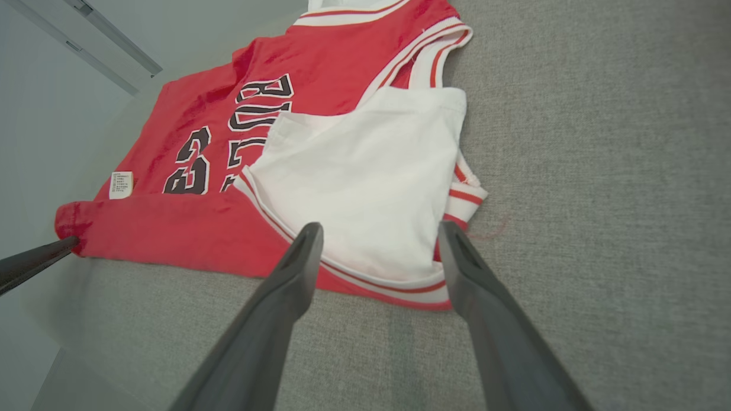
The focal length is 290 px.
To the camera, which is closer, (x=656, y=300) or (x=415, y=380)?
(x=656, y=300)

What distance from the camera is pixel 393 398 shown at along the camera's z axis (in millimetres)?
132

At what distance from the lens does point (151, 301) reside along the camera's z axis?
23.8 centimetres

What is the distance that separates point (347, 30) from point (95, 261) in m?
0.37

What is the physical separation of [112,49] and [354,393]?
3.953 feet

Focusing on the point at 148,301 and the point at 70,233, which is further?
the point at 70,233

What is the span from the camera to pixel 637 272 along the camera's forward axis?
0.11 m

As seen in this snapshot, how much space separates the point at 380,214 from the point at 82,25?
1.18 metres

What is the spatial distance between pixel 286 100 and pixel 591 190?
21.7cm

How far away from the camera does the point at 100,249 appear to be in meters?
0.29

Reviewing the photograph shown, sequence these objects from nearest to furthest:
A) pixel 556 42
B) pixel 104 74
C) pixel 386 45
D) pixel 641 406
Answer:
pixel 641 406, pixel 556 42, pixel 386 45, pixel 104 74

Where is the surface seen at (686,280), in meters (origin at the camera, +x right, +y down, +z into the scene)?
(0.119, 0.028, 0.102)

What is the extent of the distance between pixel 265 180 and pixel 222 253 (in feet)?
0.21

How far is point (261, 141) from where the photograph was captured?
0.23m

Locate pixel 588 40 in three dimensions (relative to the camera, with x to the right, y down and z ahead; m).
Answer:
(0.126, -0.094, 0.160)

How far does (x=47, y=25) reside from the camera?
2.405ft

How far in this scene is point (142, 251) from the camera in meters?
0.26

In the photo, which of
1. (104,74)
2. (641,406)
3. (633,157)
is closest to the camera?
(641,406)

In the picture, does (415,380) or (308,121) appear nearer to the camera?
(415,380)

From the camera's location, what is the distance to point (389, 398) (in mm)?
133

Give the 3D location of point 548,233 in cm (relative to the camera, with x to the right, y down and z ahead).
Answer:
(8.1, 1.2, 12.8)

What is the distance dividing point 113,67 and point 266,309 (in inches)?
46.76

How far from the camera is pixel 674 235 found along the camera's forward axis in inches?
4.26
